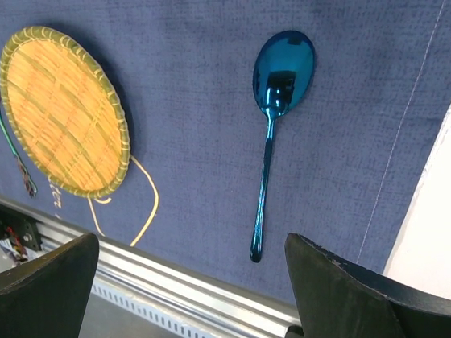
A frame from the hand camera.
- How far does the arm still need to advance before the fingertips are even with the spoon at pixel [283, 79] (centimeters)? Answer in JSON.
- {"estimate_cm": 11.8}
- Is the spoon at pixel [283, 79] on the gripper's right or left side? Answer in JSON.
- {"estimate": "right"}
